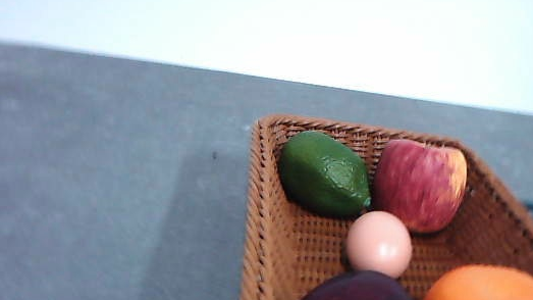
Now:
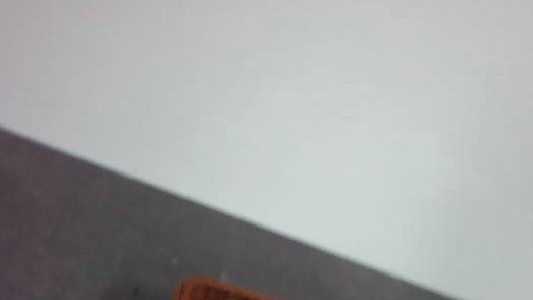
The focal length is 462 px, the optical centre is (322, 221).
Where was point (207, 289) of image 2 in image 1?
[286, 124]
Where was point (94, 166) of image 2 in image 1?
[140, 62]
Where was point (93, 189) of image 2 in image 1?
[145, 79]
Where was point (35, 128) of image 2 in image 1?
[71, 35]
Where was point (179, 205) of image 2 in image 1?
[236, 81]
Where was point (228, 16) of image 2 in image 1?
out of view
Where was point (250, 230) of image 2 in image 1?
[316, 92]
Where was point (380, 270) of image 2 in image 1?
[471, 107]
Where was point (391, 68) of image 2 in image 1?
out of view
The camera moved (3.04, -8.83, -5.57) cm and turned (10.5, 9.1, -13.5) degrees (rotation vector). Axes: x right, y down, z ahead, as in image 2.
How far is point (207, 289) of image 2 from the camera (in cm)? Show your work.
Match in image 1: (286, 124)
Lens distortion: small
With the camera's turn undone = (286, 124) rotated by (-10.5, -9.1, 13.5) degrees = (227, 194)
Parallax in y = 194 - 289 = -95 px
Pixels from centre = 194 - 221 = -27 px
Depth = (focal length * move down - pixels from centre * move ahead) / parallax = (462 * (-8.83) - (-27) * (-5.57)) / (-95) = (-4079.46 - 150.39) / (-95) = -4229.85 / (-95) = 44.5 cm
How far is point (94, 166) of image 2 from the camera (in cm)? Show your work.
Match in image 1: (140, 62)
Lens distortion: small
With the camera's turn undone = (140, 62) rotated by (-10.5, -9.1, 13.5) degrees = (97, 97)
Parallax in y = 97 - 166 = -69 px
Pixels from centre = 97 - 221 = -124 px
Depth = (focal length * move down - pixels from centre * move ahead) / parallax = (462 * (-8.83) - (-124) * (-5.57)) / (-69) = (-4079.46 - 690.68) / (-69) = -4770.14 / (-69) = 69.1 cm
